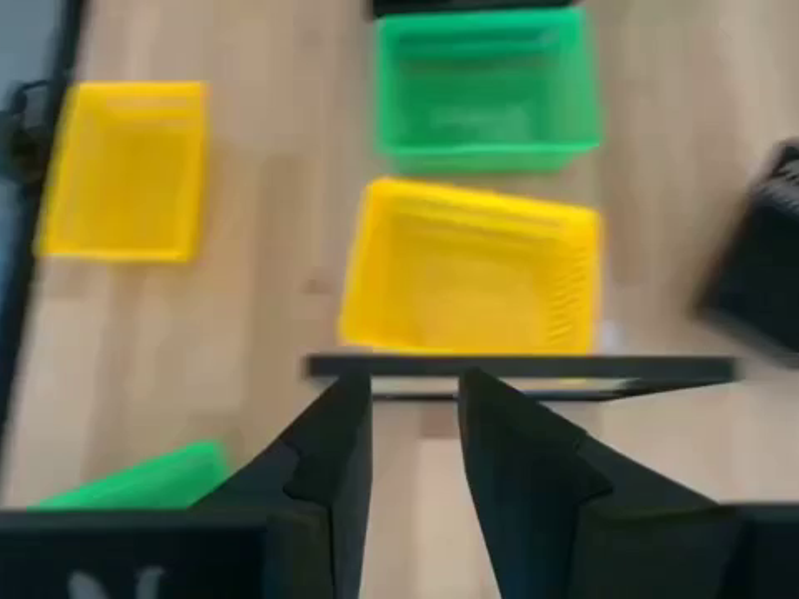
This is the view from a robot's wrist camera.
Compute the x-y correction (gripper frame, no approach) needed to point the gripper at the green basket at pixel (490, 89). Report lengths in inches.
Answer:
It needs 4 in to the right and 2 in up.
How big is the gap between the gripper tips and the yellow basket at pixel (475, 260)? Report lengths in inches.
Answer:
13 in away.
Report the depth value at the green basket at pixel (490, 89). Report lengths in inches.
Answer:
Around 18 in.
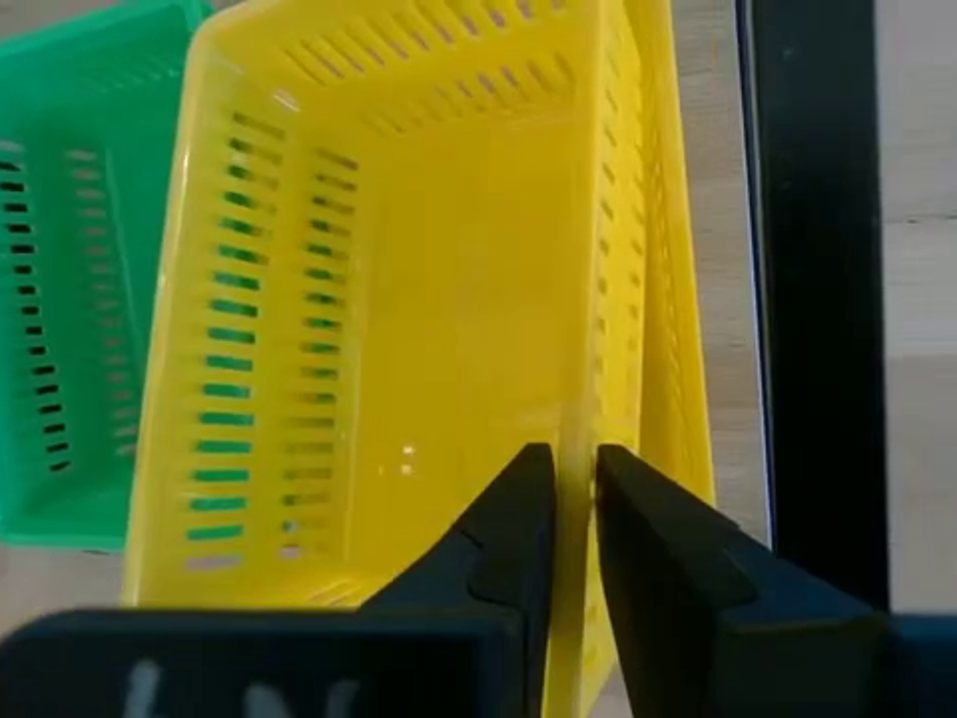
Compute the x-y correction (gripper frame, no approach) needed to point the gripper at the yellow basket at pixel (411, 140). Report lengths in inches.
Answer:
It needs 2 in to the left and 2 in up.
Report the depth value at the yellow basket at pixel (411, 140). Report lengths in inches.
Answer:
Around 8 in.
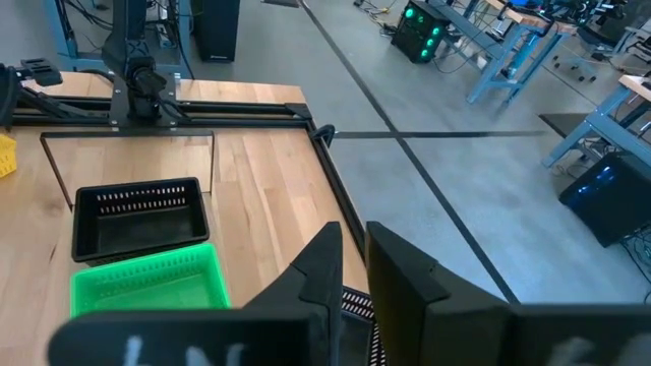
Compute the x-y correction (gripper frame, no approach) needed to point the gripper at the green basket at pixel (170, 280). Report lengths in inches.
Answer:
It needs 9 in to the left and 9 in down.
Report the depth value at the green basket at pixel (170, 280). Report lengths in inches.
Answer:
Around 17 in.
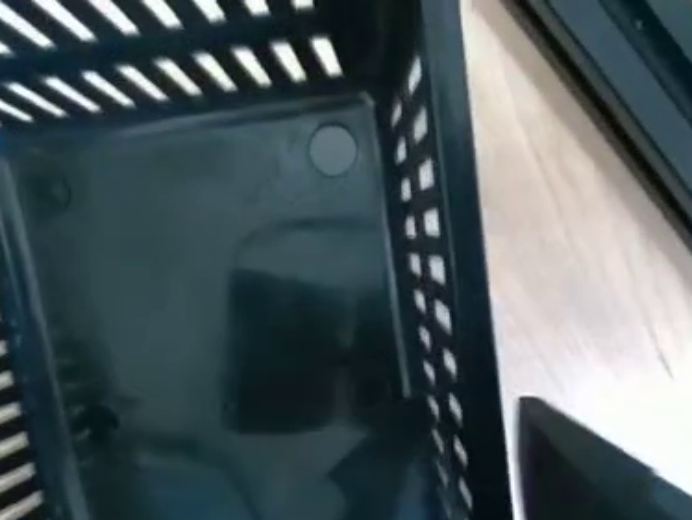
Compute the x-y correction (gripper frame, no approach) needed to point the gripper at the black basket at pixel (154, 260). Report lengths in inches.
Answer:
It needs 3 in to the left and 1 in up.
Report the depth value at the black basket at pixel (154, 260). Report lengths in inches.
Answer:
Around 6 in.
